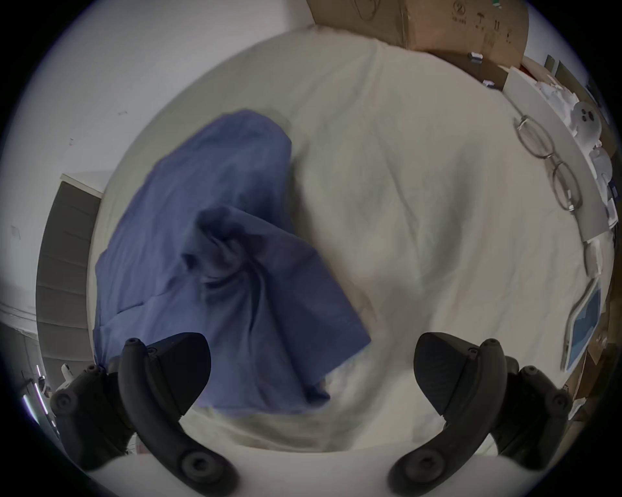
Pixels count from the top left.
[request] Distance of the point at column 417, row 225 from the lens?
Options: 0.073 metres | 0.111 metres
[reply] 0.111 metres
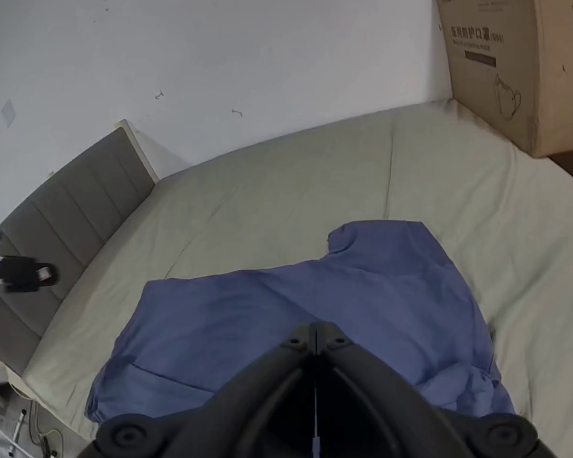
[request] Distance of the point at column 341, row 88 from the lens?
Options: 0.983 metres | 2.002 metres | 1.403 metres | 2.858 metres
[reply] 0.983 metres
